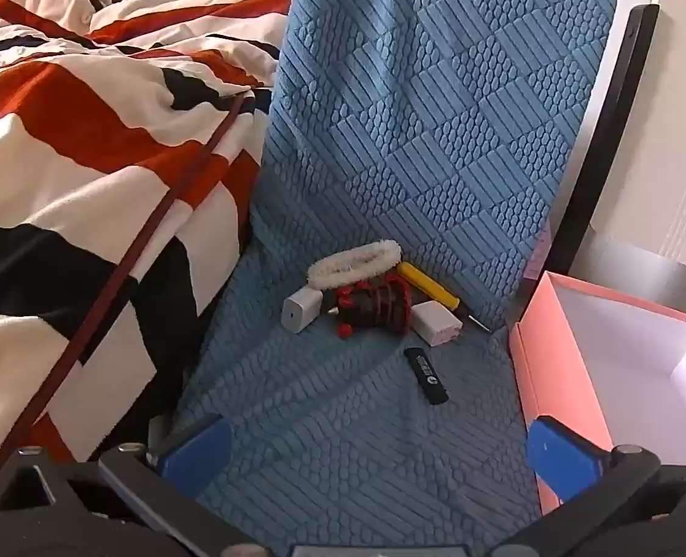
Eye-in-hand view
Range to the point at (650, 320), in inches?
23.1 in
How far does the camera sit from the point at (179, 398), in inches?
19.2 in
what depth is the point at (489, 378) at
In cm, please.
55.6 cm
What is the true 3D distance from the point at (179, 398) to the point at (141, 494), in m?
0.447 m
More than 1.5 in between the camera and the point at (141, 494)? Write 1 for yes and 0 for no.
1
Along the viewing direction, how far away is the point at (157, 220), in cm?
41.9 cm
